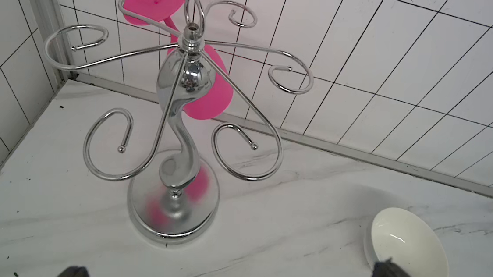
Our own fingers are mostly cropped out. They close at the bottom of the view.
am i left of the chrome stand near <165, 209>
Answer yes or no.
no

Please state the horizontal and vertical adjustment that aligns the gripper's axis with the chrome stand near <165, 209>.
Left by 3.2in, down by 9.6in.

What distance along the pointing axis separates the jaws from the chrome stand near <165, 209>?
About 10.9in.

